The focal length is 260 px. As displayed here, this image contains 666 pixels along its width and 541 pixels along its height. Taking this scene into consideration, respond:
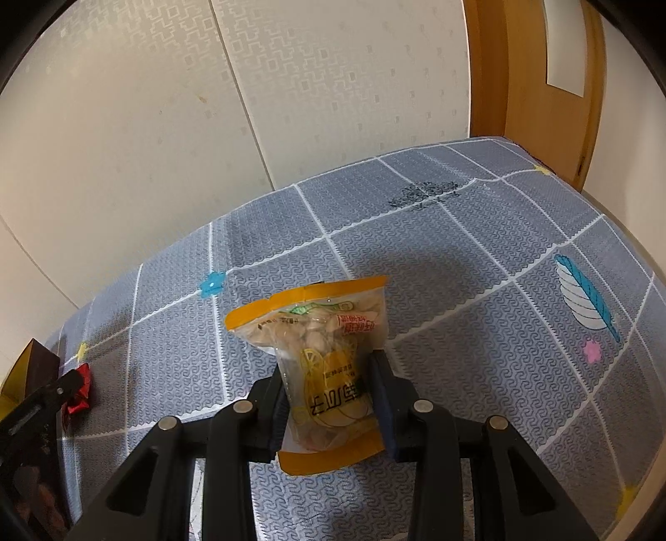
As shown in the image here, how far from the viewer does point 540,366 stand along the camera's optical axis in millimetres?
111

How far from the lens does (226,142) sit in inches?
9.46

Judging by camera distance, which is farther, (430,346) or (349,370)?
(430,346)

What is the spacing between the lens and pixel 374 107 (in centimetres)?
27.2

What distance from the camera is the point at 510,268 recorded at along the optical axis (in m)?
0.16

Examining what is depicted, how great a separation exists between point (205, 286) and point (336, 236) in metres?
0.12

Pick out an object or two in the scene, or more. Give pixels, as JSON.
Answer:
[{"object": "red packet", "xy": [79, 395]}, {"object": "wooden door", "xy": [525, 83]}]

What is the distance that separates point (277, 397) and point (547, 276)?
199 mm

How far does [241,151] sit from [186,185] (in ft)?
0.26

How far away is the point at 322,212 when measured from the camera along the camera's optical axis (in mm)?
228

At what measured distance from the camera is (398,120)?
0.30 m

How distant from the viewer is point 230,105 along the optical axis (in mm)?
210

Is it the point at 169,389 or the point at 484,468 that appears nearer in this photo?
the point at 484,468

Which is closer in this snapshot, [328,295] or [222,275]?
[328,295]

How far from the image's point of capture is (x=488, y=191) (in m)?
0.21

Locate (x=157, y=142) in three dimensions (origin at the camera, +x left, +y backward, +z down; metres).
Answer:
(0.193, -0.201, -0.165)

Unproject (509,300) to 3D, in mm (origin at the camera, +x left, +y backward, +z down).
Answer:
(-120, -141, 7)

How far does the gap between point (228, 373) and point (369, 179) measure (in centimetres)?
22.4
